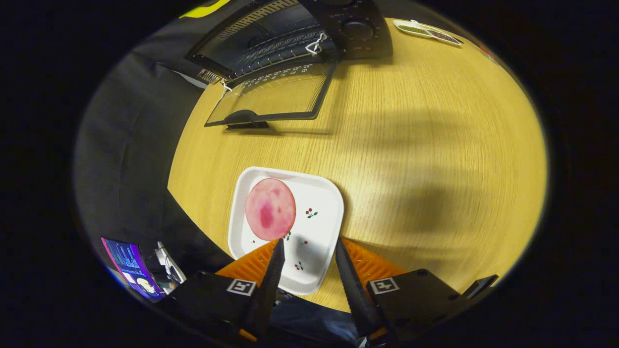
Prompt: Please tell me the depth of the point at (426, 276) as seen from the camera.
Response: 2 inches

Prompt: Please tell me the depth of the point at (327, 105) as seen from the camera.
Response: 8 inches

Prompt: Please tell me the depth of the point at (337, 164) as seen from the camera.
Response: 7 inches

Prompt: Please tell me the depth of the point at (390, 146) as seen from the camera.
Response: 6 inches

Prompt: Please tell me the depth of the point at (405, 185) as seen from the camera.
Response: 5 inches

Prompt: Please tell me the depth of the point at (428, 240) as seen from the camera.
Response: 4 inches

